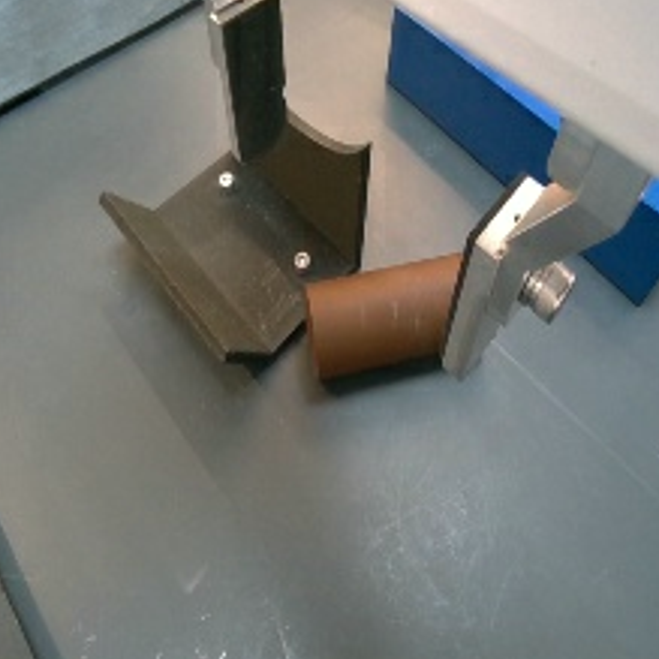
Which is further into the scene, the spot near (242, 236) or point (443, 531)?
=> spot near (242, 236)
How much is the distance from the spot near (242, 236) to point (443, 531)? Report lengths in cm. Roughly is fine.
=> 18
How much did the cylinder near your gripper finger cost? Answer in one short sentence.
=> I can't tell what the cylinder cost from a photo.
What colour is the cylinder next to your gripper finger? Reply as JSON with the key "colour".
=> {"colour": "brown"}
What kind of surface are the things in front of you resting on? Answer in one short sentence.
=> They are resting on a smooth grey surface with some scuffs and scratches.
